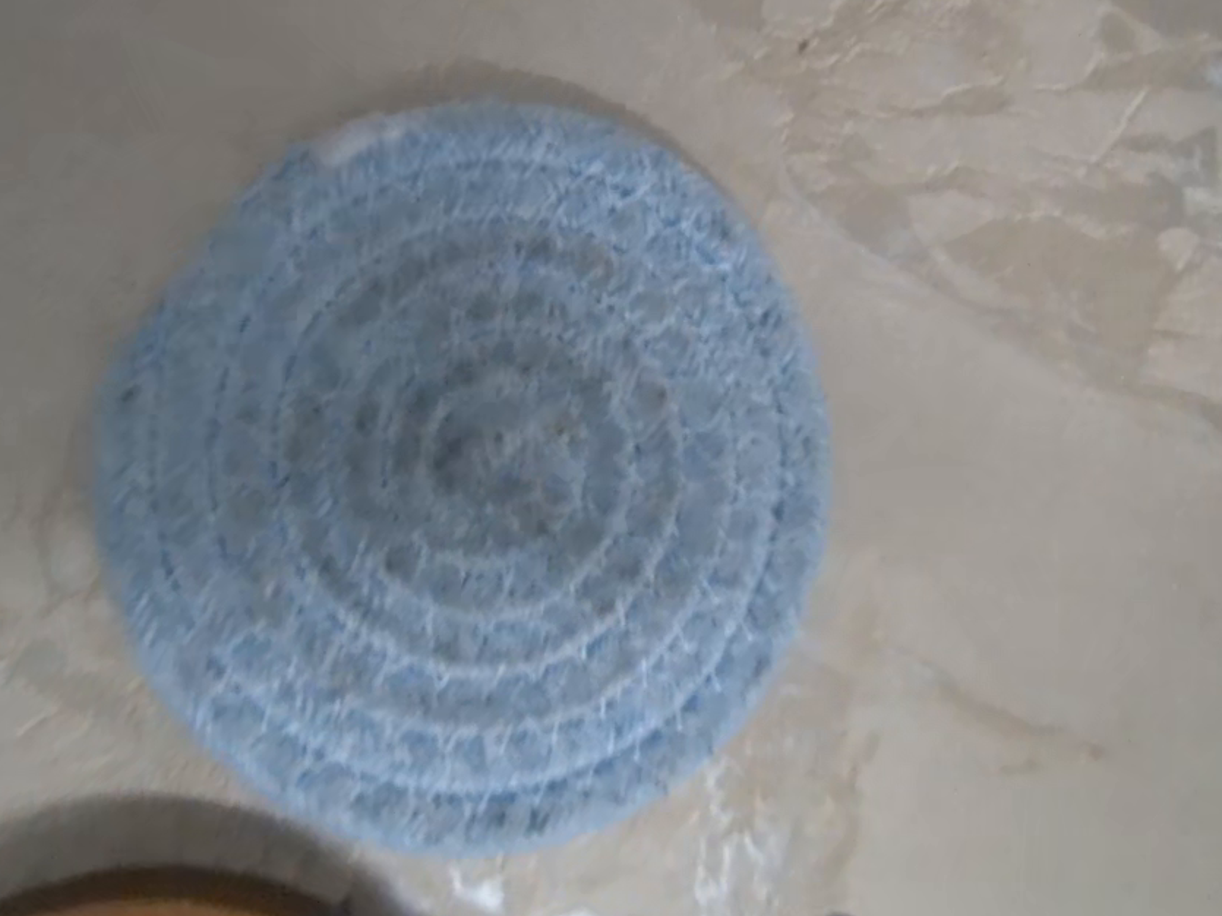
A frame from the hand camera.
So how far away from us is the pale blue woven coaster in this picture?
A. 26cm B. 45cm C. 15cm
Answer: C
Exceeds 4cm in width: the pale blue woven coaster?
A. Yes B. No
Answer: A
